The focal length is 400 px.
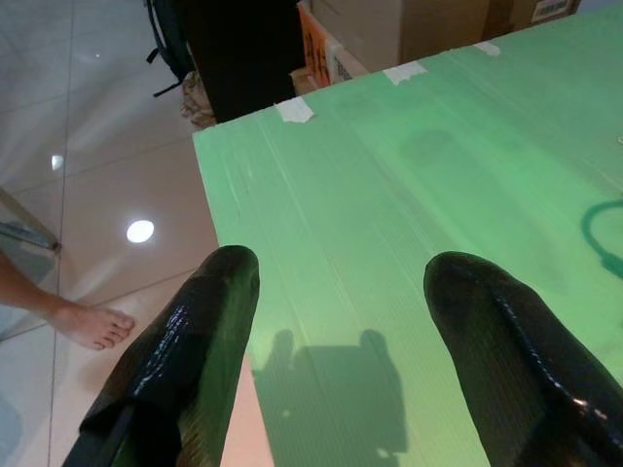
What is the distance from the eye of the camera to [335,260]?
11.60 inches

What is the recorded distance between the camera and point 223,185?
0.364 m

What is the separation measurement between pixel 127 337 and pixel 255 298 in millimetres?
875

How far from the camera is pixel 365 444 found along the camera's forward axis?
214mm

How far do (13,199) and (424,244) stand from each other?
0.975m

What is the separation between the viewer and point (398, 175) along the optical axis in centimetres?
34.8

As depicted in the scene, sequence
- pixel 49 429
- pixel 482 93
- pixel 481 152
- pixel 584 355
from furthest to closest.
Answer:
1. pixel 49 429
2. pixel 482 93
3. pixel 481 152
4. pixel 584 355

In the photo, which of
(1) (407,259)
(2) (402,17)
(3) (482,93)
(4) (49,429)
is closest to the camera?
(1) (407,259)

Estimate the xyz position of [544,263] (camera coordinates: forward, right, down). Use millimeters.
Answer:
(277, 162, 20)

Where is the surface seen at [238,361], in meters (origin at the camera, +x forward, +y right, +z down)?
(0.084, -0.016, 0.027)

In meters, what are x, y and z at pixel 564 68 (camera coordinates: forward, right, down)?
(0.437, 0.278, -0.185)

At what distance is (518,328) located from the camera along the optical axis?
0.065m

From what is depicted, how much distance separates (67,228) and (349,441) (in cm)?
107.3

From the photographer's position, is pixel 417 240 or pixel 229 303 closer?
pixel 229 303

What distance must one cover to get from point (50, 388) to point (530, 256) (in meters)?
0.930

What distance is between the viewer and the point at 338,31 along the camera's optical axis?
703 millimetres

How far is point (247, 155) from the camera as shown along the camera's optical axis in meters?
0.390

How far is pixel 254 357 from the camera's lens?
25.2 centimetres

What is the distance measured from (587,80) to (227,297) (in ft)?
1.617

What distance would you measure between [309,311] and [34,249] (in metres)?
1.034

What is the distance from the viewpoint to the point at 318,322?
0.263 m

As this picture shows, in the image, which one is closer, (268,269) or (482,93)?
(268,269)
